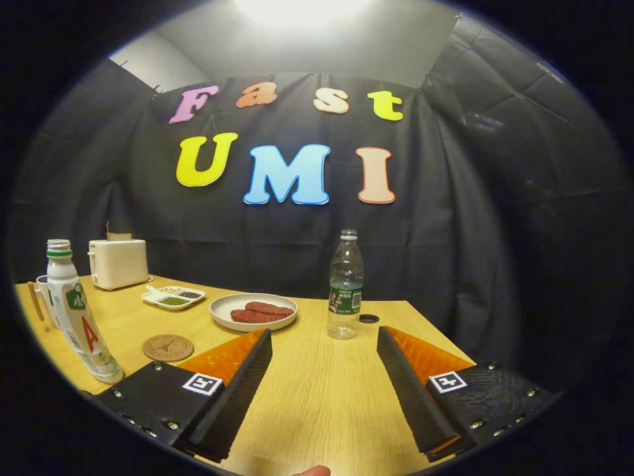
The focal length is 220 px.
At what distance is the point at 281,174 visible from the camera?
81.3 cm

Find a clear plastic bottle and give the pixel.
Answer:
(345, 285)

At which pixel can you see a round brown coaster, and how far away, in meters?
(167, 347), 0.246 meters

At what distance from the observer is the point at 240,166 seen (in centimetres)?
82.0

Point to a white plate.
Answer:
[223,316]

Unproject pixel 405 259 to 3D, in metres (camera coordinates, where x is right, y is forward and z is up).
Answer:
(0.334, 0.763, -0.091)

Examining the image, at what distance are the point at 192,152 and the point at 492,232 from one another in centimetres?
130.0

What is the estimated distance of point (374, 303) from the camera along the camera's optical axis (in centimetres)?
59.0

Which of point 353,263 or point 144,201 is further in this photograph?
point 144,201

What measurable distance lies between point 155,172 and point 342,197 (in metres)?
0.948

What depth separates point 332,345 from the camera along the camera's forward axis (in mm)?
333

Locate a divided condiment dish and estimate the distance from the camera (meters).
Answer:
(173, 297), 0.467 meters

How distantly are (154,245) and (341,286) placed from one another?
95.5cm

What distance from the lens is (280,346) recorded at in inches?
12.69

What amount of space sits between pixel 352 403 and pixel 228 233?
787 millimetres

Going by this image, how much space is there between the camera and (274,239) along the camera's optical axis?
805mm

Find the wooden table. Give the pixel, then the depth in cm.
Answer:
(321, 396), 19.1 cm

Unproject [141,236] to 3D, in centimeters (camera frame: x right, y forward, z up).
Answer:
(-88.9, 82.9, 2.2)

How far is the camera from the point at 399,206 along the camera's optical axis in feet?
2.574

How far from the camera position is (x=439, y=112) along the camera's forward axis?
76.1cm

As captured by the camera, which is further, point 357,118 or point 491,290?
point 357,118

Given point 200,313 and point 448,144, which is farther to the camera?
point 448,144

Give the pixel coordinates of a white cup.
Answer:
(40, 291)
